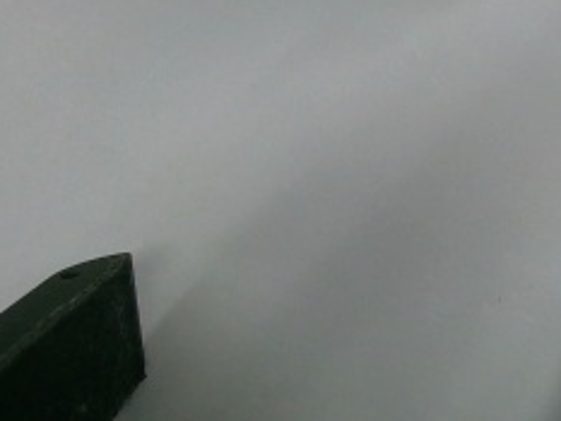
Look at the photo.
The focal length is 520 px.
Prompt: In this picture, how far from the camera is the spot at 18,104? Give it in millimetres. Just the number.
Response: 129

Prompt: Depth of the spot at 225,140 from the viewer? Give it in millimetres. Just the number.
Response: 119

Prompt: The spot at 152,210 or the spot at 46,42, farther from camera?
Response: spot at 46,42

